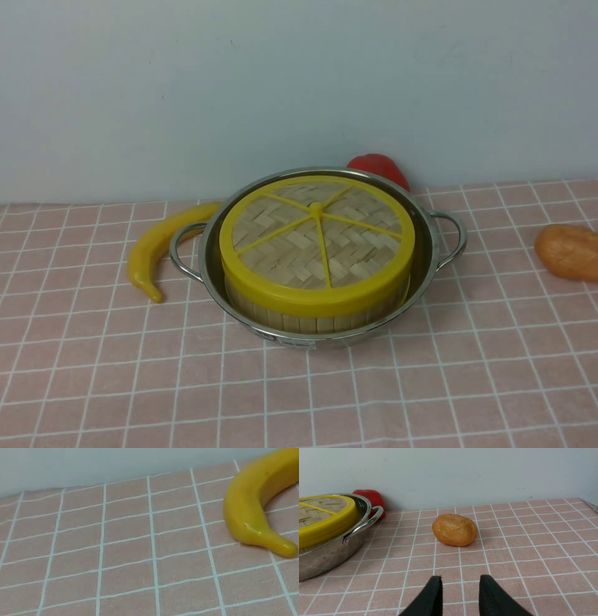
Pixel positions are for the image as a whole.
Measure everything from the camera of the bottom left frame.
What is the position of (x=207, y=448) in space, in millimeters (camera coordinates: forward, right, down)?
(578, 63, -90)

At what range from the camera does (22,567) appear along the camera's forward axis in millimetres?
472

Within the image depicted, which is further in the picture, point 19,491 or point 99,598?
point 19,491

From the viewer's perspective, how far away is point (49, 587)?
0.437 metres

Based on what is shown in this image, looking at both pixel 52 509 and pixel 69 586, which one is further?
pixel 52 509

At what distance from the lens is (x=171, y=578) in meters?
0.413

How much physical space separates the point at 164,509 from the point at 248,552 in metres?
0.115

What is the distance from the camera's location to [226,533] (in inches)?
17.74

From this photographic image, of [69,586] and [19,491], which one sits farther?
[19,491]

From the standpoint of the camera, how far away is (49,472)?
1.939ft

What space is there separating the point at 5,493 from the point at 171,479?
18.9 cm

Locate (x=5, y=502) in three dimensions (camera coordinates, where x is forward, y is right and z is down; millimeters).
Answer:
(588, -156, -31)

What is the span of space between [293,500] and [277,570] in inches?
4.11

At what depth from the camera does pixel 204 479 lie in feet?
1.790

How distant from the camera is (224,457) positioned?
0.584 metres

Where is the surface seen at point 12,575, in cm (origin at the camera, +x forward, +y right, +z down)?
(46.4, -11.9, 3.8)

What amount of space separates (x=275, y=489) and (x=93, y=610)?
20.5cm

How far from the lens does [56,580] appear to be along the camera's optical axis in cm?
44.5

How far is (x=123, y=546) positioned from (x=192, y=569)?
79 millimetres

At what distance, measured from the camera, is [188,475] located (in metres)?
0.560

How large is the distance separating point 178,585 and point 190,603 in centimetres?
2.6
